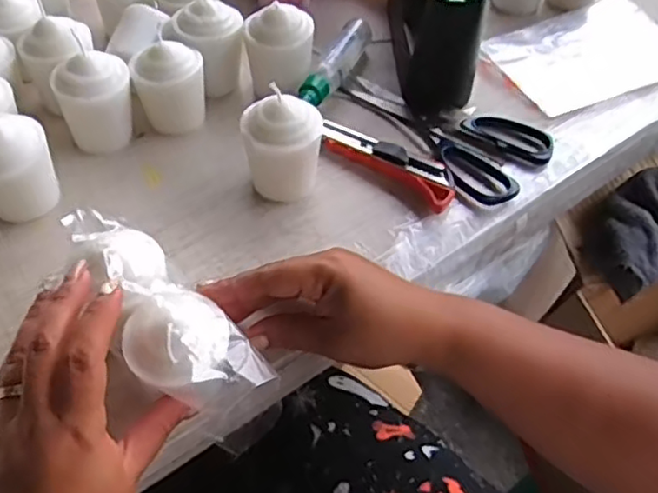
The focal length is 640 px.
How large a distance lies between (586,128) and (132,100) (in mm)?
377

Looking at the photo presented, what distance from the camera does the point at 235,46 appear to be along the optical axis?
0.534m

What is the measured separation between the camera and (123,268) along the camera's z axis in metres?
0.353

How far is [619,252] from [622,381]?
0.772ft

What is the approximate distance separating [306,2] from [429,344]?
420mm

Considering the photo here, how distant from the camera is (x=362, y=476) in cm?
50.4

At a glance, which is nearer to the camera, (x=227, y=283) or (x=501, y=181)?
(x=227, y=283)

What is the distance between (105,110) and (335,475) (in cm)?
33.7

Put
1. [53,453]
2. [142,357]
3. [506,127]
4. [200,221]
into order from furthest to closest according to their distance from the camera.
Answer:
[506,127] → [200,221] → [142,357] → [53,453]

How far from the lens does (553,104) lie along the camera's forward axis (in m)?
0.712

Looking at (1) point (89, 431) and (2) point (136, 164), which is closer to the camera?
(1) point (89, 431)

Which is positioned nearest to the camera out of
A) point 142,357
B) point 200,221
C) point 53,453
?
point 53,453

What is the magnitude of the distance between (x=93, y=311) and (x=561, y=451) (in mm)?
269

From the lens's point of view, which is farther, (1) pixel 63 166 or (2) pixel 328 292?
(1) pixel 63 166

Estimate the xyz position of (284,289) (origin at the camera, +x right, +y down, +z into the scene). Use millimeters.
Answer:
(-26, 25, 363)

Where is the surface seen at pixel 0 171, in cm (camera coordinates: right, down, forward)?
(-22.2, -5.1, 42.5)

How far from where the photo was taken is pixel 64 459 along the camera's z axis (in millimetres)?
288

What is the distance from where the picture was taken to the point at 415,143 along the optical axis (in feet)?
1.751

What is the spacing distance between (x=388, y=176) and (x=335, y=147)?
5.1cm

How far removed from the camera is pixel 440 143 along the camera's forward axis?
53.0cm

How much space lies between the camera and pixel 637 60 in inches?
25.27

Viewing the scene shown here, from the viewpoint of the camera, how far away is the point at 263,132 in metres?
0.443

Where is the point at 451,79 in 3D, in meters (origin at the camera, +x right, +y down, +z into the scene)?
(0.102, -0.139, 0.538)
